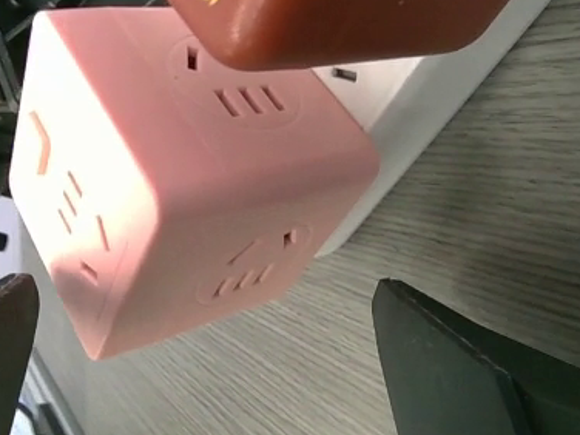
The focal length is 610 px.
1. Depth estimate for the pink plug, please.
approx. 105 millimeters
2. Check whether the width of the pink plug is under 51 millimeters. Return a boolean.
false
